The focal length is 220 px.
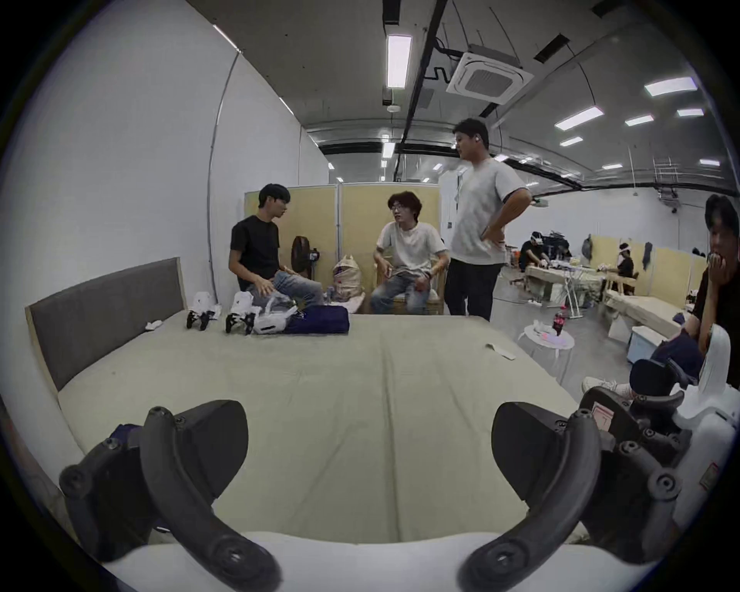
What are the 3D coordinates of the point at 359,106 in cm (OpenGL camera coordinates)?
(-29.2, 549.9, -473.6)

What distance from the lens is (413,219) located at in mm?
1615

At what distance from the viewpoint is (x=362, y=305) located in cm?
201.0

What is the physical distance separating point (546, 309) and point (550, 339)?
2.523 metres

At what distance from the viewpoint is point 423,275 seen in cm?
152.2

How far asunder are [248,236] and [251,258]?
0.152 meters

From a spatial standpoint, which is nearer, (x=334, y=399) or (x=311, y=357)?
(x=334, y=399)

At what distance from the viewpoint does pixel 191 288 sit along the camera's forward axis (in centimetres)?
133.6

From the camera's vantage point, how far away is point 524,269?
385.5 centimetres

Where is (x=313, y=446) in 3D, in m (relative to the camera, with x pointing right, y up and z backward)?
(-0.122, -0.323, -0.394)

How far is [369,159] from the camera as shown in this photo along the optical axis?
5942mm

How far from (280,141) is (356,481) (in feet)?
12.101

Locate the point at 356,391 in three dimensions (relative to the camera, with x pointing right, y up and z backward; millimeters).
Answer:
(-38, -268, -585)

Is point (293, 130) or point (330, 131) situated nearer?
point (293, 130)

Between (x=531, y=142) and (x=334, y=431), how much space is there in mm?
8960

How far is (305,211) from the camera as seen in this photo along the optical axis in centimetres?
199.1

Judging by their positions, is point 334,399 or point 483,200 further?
point 483,200

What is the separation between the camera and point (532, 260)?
145.20 inches

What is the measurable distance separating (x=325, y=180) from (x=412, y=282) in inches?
199.68

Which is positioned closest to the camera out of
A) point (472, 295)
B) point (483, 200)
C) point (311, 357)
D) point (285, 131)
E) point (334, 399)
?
point (334, 399)

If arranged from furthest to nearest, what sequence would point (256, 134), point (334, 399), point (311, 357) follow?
point (256, 134)
point (311, 357)
point (334, 399)

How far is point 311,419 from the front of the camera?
0.471 m

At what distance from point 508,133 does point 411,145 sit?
3.353 meters
